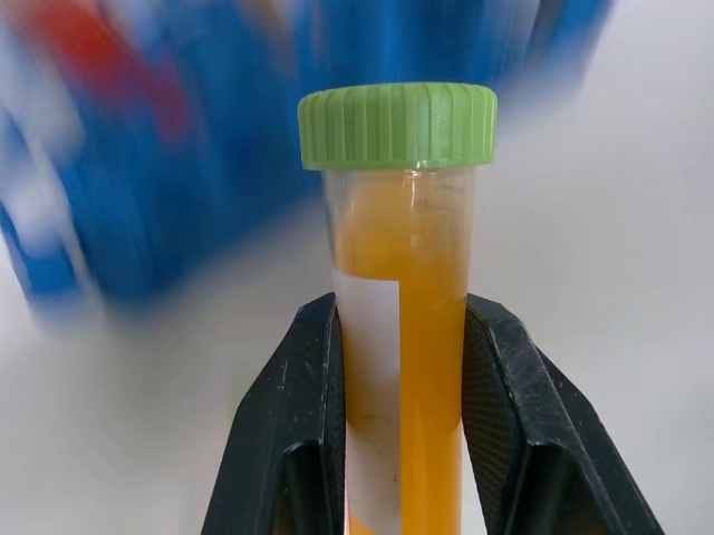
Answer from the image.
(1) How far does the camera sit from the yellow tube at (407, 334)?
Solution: 7.5 cm.
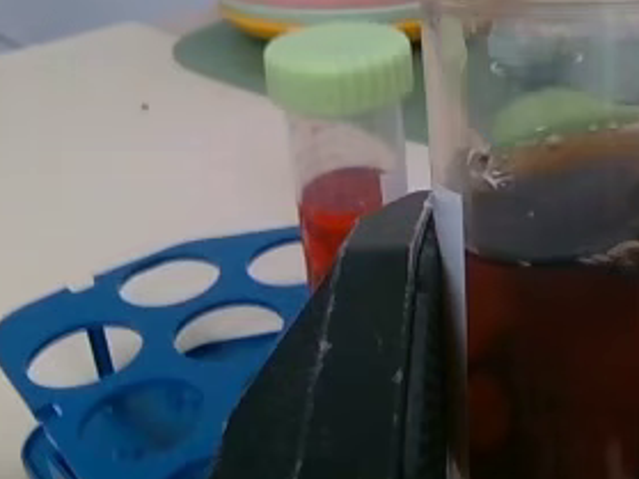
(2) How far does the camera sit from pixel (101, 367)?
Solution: 25.2 cm.
